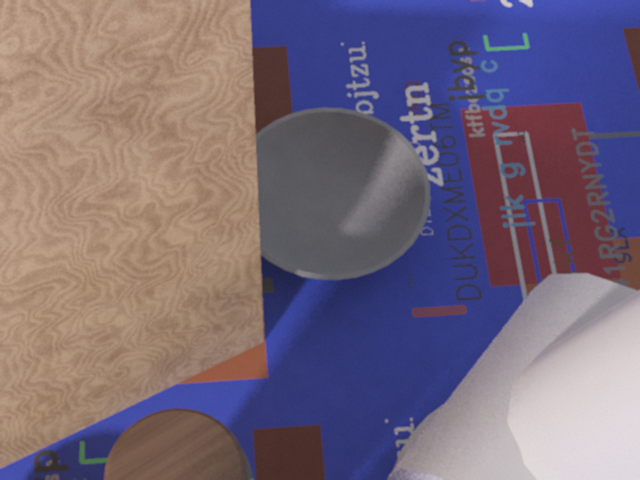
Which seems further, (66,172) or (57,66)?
(66,172)

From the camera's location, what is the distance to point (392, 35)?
78.5cm

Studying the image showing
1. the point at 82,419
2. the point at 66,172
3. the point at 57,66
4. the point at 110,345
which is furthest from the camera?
the point at 82,419

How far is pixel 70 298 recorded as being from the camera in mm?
526

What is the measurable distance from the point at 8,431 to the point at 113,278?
0.419ft

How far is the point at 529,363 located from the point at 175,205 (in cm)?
16.2

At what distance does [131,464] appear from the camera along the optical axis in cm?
48.3

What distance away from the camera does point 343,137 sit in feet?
2.38

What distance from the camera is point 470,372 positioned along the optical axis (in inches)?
20.74

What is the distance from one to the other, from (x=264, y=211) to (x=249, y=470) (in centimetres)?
23.5

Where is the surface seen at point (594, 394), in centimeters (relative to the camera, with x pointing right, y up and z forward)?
(9.2, -5.2, 40.1)

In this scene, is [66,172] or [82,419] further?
[82,419]

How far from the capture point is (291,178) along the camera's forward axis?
0.72m

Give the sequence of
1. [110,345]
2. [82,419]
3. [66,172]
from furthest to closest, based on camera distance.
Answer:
[82,419] → [110,345] → [66,172]

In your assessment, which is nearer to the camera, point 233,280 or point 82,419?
point 233,280

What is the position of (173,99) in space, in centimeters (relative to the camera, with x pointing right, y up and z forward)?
(-5.5, 5.2, 44.4)

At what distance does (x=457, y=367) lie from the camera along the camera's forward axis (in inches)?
26.47

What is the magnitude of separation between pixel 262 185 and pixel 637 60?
0.870 feet

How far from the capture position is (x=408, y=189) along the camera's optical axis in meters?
0.71

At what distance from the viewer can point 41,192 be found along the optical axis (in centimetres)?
45.0

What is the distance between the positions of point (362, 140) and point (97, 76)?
1.079ft

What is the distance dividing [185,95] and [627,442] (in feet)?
0.66

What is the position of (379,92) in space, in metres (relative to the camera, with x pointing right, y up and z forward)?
(0.038, 0.094, 0.763)
